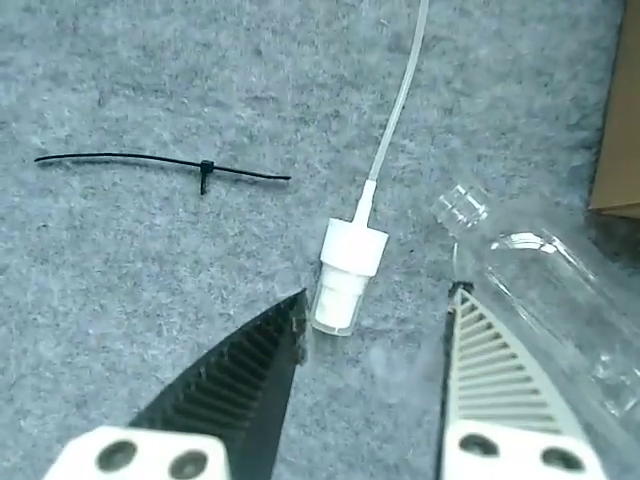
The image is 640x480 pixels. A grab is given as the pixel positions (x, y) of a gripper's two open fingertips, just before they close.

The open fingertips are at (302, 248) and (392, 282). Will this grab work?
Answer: Yes

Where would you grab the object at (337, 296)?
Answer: [[295, 243], [407, 271]]

